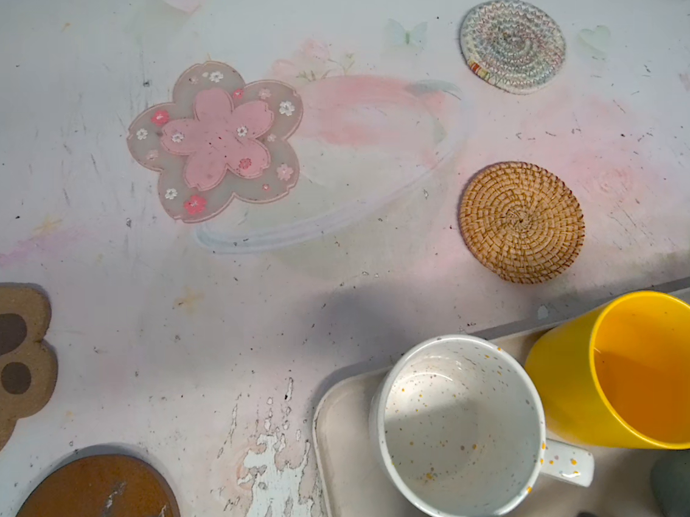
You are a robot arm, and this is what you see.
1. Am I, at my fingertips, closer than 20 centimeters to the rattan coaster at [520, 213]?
no
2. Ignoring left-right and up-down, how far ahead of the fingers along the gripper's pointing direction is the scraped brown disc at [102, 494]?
12 centimeters forward.
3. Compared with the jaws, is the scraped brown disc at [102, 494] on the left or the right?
Going by the photo, left.
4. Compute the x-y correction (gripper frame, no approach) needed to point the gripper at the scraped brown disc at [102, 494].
It's 18 centimeters left and 15 centimeters down.
